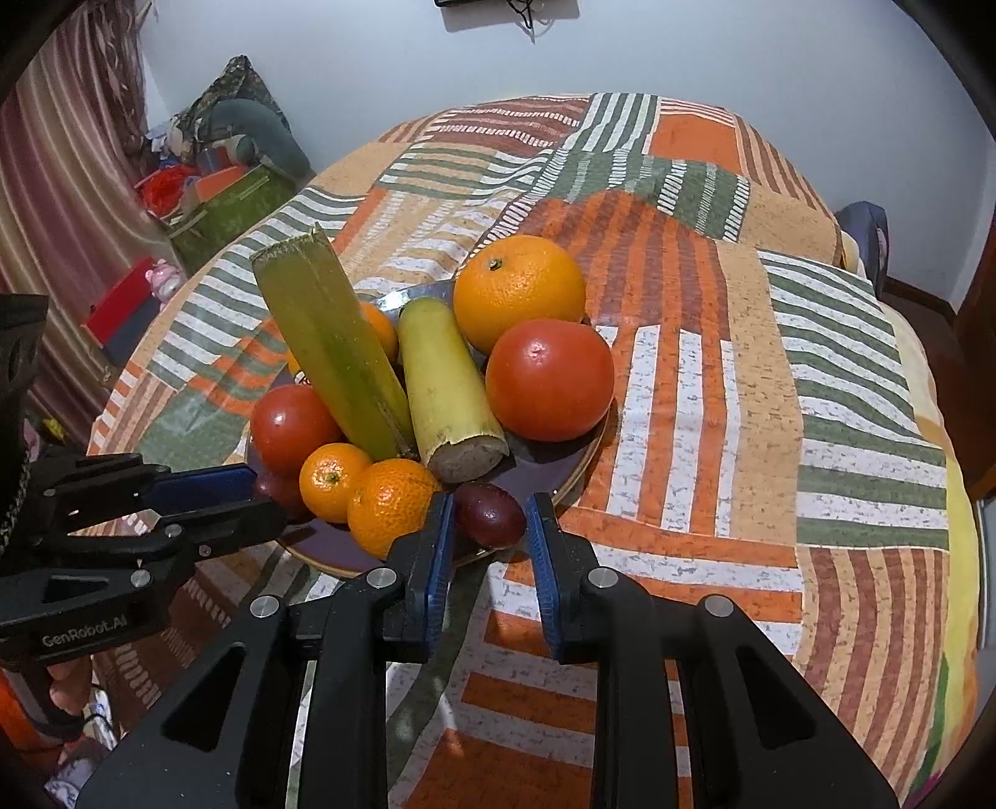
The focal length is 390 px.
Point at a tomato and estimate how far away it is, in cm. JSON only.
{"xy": [548, 378], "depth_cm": 13.3}
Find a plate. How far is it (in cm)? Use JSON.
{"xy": [534, 467], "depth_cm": 15.4}
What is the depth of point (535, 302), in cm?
16.3
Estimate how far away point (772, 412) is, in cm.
14.2
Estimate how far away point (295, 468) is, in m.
0.16
